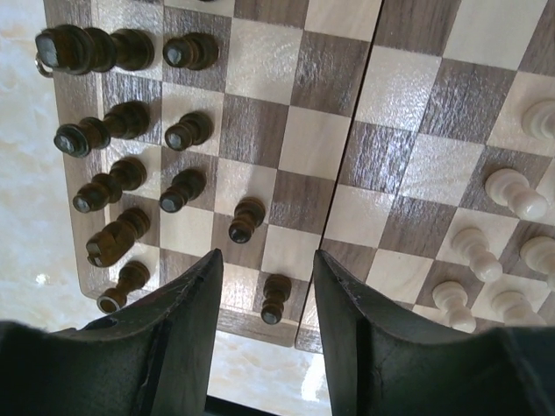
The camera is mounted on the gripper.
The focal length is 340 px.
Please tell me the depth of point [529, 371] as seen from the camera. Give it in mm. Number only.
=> 31
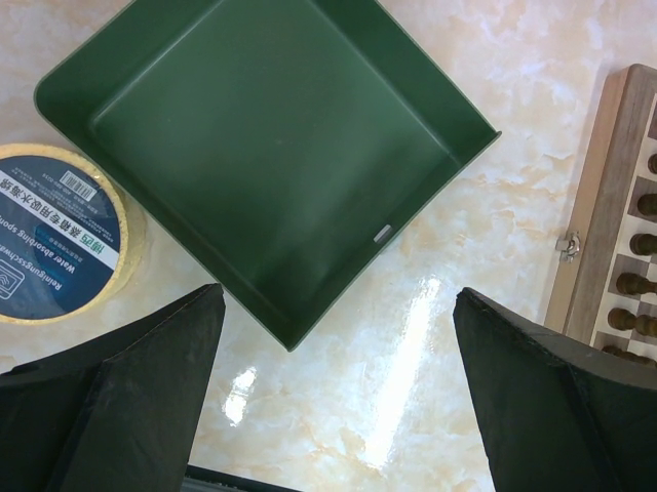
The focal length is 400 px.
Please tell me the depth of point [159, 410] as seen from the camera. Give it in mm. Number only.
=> 99
